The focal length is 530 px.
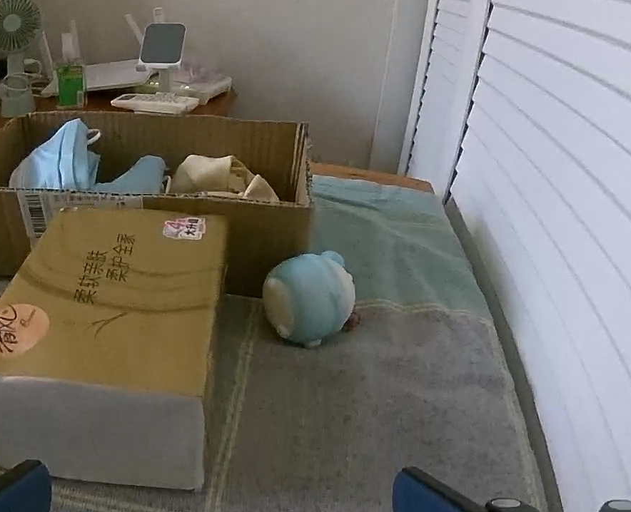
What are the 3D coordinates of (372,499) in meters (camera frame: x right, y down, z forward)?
(0.027, 0.100, 0.206)

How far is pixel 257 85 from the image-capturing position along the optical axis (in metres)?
0.995

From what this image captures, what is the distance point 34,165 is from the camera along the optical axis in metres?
0.321

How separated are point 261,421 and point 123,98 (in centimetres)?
69.6

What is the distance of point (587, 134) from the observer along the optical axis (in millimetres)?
273

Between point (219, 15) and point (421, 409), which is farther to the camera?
point (219, 15)

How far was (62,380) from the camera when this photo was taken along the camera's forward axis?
6.45 inches

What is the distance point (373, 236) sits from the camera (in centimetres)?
39.4

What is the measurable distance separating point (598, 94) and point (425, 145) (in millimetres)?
604

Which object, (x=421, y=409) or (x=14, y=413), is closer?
(x=14, y=413)

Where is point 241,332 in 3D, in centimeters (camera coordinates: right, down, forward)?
(-4.0, 4.1, 28.4)

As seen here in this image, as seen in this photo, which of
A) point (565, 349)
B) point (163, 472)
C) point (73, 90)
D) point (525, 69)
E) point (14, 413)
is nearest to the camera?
point (14, 413)

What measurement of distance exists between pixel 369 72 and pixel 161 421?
91.6cm

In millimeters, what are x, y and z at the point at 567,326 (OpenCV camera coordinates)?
(140, 33, 269)

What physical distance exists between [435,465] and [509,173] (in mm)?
244

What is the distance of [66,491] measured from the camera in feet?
0.606

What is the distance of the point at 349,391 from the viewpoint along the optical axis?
25.4cm

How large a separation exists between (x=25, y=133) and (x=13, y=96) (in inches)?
19.20

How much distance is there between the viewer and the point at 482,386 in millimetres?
273

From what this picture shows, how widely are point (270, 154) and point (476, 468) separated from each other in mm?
271

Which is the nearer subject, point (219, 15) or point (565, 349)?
point (565, 349)

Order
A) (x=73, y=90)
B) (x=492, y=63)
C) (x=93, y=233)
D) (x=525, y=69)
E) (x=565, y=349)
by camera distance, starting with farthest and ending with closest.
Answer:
(x=73, y=90) → (x=492, y=63) → (x=525, y=69) → (x=565, y=349) → (x=93, y=233)

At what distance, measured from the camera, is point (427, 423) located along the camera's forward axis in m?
0.245
